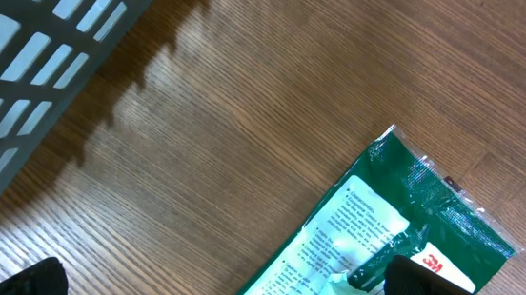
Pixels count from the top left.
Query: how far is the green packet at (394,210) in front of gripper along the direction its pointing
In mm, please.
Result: 114 mm.
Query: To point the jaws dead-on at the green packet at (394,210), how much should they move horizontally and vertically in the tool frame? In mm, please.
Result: Right by 120 mm and down by 54 mm.
